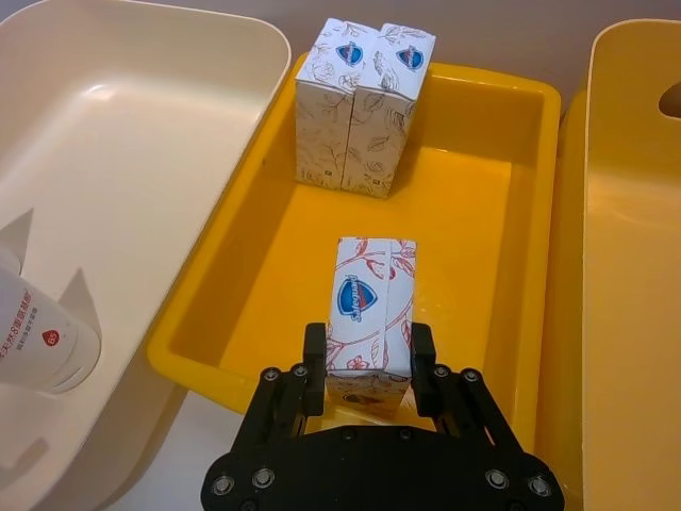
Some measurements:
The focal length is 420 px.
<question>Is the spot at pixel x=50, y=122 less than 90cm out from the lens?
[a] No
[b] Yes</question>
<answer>[b] Yes</answer>
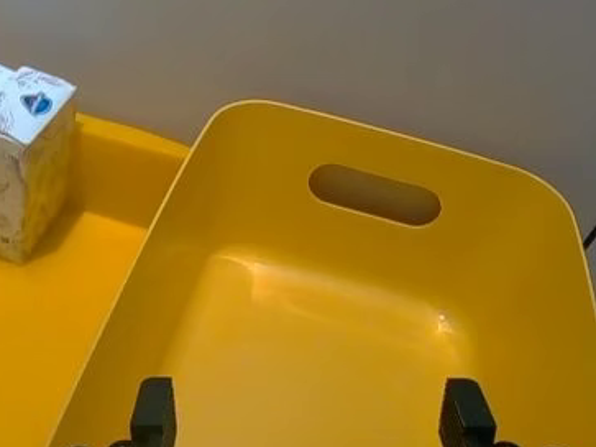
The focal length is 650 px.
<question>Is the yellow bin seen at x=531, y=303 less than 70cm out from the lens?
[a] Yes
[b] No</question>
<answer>[a] Yes</answer>
